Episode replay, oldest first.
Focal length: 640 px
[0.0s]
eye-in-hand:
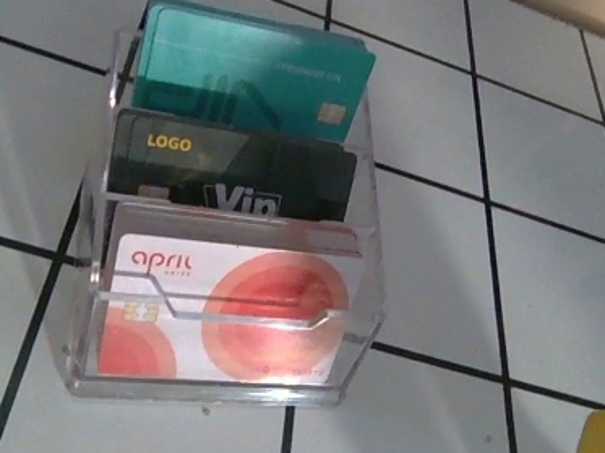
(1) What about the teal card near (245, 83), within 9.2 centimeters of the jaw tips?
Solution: no
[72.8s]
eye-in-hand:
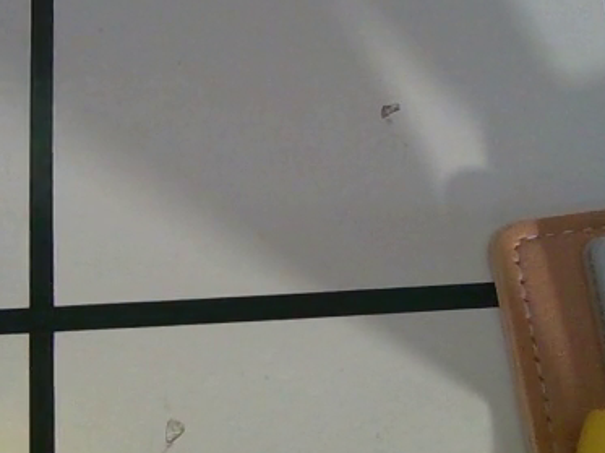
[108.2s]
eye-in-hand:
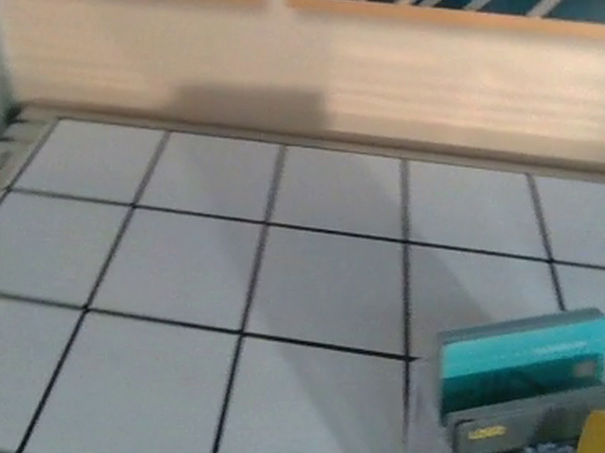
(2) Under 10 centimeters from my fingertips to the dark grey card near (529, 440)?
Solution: no
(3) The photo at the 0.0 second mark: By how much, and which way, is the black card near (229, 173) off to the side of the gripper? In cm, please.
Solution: For the black card near (229, 173): 1.0 centimeters to the left.
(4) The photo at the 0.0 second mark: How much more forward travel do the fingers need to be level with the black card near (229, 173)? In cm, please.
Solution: Estimated 14.5 centimeters.
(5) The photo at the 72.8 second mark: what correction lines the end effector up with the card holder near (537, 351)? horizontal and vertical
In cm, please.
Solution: Move 4.3 centimeters to the right and 0.9 centimeters up.
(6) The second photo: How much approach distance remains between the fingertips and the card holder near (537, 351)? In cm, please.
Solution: The card holder near (537, 351): 1.0 centimeters.
